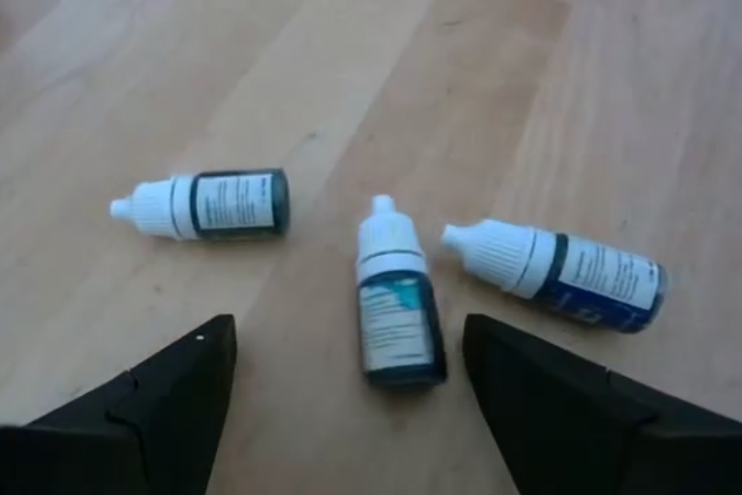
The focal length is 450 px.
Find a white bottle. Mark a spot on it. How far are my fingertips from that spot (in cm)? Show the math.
Where the fingertips would meet: at (347, 330), depth ~ 11.0 cm
White bottle: at (597, 282), depth ~ 10.0 cm
Ahead = object depth - fingertip depth = 10.0 - 11.0 = -1.0 cm
Right of the fingertips ~ 5.6 cm
Down from the fingertips ~ -1.2 cm
Distance = sqrt(ahead**2 + right**2 + down**2) = sqrt((-1.0)**2 + 5.6**2 + (-1.2)**2) = 5.8 cm
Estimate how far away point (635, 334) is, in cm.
11.0
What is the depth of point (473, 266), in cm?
11.1
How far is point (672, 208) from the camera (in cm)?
12.6
